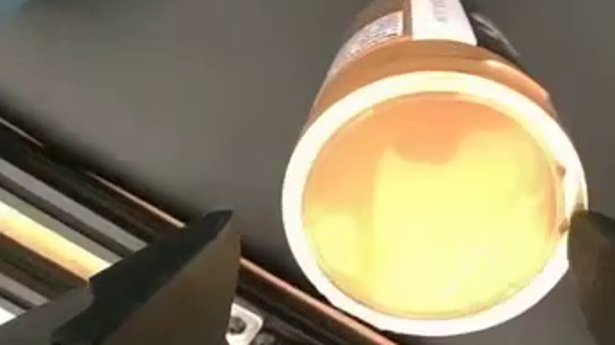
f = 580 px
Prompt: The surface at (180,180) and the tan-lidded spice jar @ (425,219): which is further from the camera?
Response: The surface at (180,180)

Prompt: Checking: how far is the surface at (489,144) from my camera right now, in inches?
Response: 4.4 in

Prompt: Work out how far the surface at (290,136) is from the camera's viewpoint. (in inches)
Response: 9.4 in

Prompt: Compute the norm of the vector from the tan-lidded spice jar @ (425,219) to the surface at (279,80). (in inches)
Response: 4.8 in

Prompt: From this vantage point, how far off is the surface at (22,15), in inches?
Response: 9.3 in

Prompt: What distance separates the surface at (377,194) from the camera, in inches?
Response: 4.7 in

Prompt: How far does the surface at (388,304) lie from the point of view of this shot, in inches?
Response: 5.1 in

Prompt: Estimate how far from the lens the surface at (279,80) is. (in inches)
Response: 9.0 in

